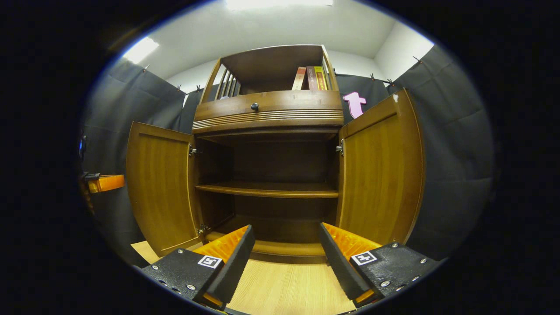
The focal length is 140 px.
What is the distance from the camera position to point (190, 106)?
1082 millimetres

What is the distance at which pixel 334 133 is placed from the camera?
1.426 ft

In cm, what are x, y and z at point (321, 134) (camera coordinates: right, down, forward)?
(14.3, -10.4, 47.0)

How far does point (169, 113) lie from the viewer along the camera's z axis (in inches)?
35.66

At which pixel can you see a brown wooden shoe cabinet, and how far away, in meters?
[269,114], 0.436 meters

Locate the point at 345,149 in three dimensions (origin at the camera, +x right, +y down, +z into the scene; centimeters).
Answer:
(18.8, -3.8, 37.5)

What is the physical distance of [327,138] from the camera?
1.803ft

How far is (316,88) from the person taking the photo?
0.57 metres

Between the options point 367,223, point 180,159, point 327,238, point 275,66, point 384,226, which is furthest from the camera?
point 275,66

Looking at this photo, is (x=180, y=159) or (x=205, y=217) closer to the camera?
(x=180, y=159)

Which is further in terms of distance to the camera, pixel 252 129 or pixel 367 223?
pixel 252 129

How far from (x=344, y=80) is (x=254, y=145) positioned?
98.6 cm

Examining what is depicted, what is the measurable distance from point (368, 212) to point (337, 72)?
1425 mm

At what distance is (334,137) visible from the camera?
498 millimetres

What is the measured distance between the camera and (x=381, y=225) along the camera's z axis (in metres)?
0.17

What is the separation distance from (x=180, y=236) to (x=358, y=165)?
0.64 metres

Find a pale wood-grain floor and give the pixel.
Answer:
(280, 288)

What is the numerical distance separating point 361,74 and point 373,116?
4.603 ft

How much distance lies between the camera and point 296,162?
76.4cm
